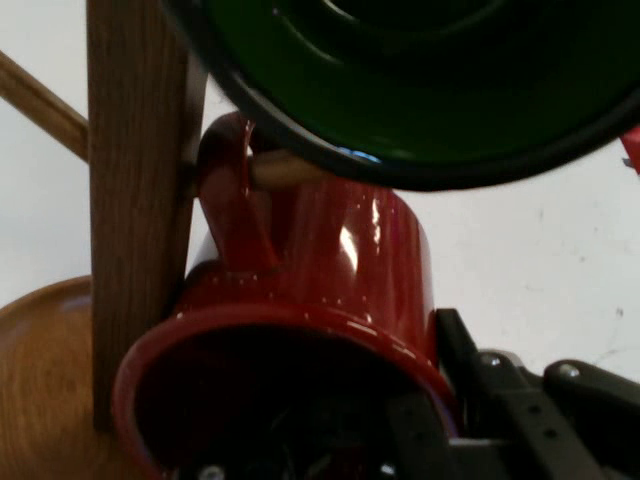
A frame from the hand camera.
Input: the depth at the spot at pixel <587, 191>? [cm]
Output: 49.9
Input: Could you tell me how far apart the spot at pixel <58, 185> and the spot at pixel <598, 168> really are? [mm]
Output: 435
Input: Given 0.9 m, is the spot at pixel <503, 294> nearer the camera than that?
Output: yep
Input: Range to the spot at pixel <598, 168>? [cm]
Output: 53.4
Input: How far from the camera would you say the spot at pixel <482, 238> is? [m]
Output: 0.418
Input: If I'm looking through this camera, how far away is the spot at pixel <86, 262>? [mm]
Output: 323
